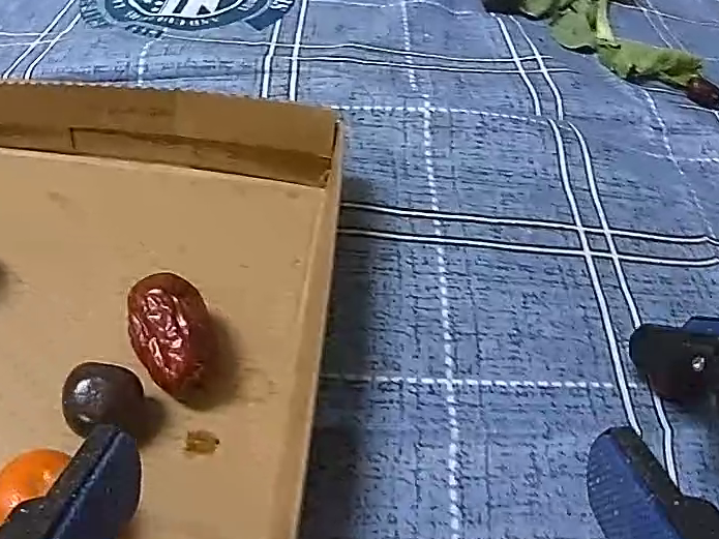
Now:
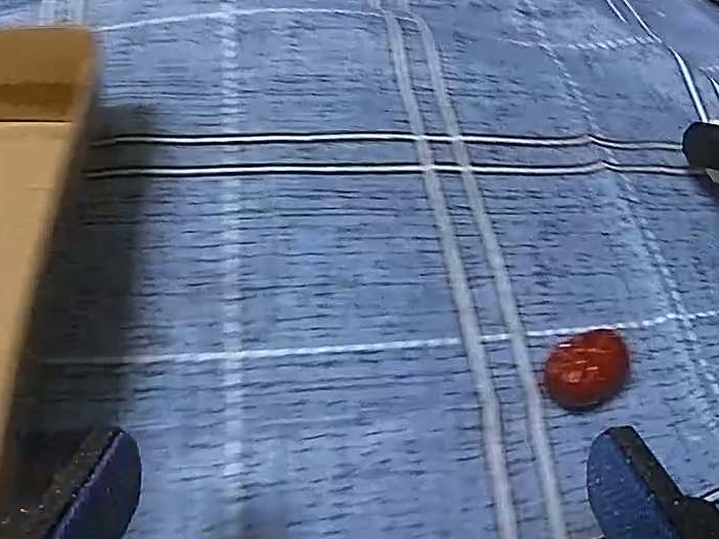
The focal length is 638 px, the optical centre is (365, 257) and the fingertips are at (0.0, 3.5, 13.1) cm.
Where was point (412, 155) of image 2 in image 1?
[574, 242]
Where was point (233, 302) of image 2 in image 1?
[447, 342]
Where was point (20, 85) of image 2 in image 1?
[270, 148]
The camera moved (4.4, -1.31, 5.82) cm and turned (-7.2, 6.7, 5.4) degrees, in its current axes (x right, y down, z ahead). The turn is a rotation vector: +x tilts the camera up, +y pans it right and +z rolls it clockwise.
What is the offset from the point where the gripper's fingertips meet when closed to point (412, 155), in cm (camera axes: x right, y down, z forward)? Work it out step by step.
Match in image 1: (574, 242)
Lens distortion: too large to triangulate
Estimated depth ≈ 23.4 cm
Right of the camera = (x - centre x) * depth / focal length = (412 - 365) * 23.4 / 638 = 1.7 cm
Down from the camera = (y - centre y) * depth / focal length = (155 - 257) * 23.4 / 638 = -3.7 cm
Offset = (right, down, depth) - fingertips = (1.7, -3.7, 23.4) - (0.0, 3.5, 13.1) = (1.7, -7.2, 10.3) cm
Between the fingers? no
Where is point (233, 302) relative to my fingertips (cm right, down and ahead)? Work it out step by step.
Match in image 1: (447, 342)
Lens distortion: small
Without the rotation = (447, 342) rotated by (7.2, -6.7, -5.4) degrees = (375, 257)
Shift in x = 375 - 233 = 142 px
Pixels from centre = 375 - 365 = 10 px
Depth = (focal length * move right - pixels from centre * move ahead) / shift = (638 * 4.4 - 10 * 5.82) / 142 = (2807.2 - 58.2) / 142 = 2749 / 142 = 19.4 cm
Right of the camera = (x - centre x) * depth / focal length = (233 - 365) * 19.4 / 638 = -4.0 cm
Down from the camera = (y - centre y) * depth / focal length = (302 - 257) * 19.4 / 638 = 1.4 cm
Offset = (right, down, depth) - fingertips = (-4.0, 1.4, 19.4) - (0.0, 3.5, 13.1) = (-4.0, -2.1, 6.3) cm
Between the fingers? no
